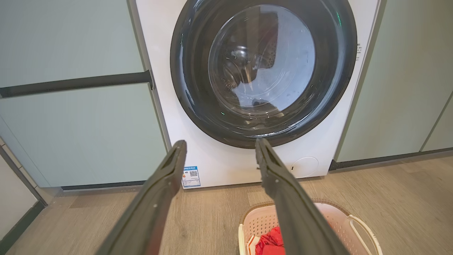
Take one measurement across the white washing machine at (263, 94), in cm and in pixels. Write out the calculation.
Actual size ≈ 61.1 cm
Endpoints: (153, 94), (353, 94)
Apparent size = 353 - 153 = 200 px
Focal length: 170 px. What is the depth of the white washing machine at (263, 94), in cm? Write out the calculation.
Distance = focal length × actual size / apparent size = 170 × 61.1 / 200 = 51.9 cm
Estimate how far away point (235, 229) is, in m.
0.572
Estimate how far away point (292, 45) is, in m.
0.462
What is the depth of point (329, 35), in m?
0.427
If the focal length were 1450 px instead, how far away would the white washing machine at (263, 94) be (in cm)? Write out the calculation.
Distance = focal length × actual size / apparent size = 1450 × 61.1 / 200 = 443.0 cm
